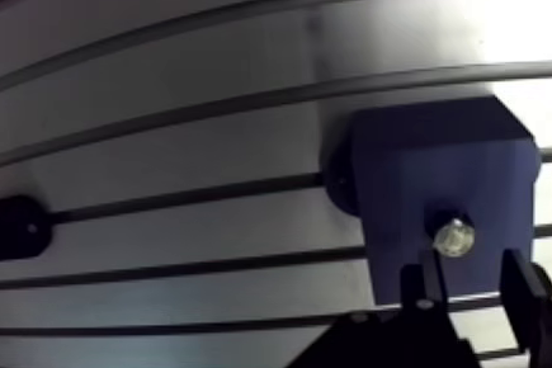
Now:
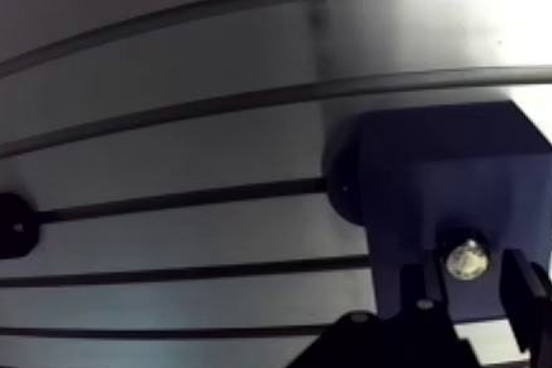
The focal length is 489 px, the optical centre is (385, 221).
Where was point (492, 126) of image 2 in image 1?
[474, 117]
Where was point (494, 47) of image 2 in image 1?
[475, 46]
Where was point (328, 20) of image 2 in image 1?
[321, 26]
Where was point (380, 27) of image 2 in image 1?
[369, 30]
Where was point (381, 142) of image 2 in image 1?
[372, 135]
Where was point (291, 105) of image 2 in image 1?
[288, 106]
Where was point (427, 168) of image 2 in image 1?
[413, 155]
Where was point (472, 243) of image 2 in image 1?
[458, 222]
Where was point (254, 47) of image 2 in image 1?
[253, 52]
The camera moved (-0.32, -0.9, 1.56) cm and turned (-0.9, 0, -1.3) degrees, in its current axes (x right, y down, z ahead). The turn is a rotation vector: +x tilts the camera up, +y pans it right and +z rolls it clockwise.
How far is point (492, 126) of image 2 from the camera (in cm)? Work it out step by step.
Same point in image 1: (474, 117)
Lens distortion: small
Corrected for the turn = (474, 117) rotated by (0.9, 0, 1.3) degrees = (477, 111)
Shift in x = 477 - 492 = -15 px
Pixels from centre = 477 - 385 = 92 px
Depth = (focal length * move right - pixels from centre * move ahead) / shift = (489 * (-0.32) - 92 * 1.56) / (-15) = (-156.48 - 143.52) / (-15) = -300 / (-15) = 20.0 cm
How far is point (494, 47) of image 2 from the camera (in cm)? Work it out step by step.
Same point in image 1: (475, 46)
Lens distortion: too large to triangulate
Depth by eye ≈ 21.6 cm
